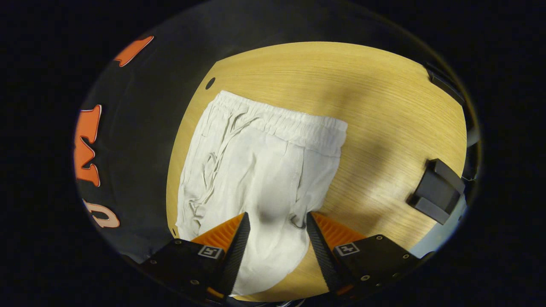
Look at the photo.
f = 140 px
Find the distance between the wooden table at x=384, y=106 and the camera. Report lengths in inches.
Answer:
It's about 4.1 inches away.
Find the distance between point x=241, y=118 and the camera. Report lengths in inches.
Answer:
It's about 8.6 inches away.
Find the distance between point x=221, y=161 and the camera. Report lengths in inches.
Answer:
It's about 8.9 inches away.
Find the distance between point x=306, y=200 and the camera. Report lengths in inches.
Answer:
It's about 5.4 inches away.
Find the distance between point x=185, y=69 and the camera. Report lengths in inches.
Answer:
It's about 13.4 inches away.
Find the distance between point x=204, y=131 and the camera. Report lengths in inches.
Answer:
It's about 11.4 inches away.
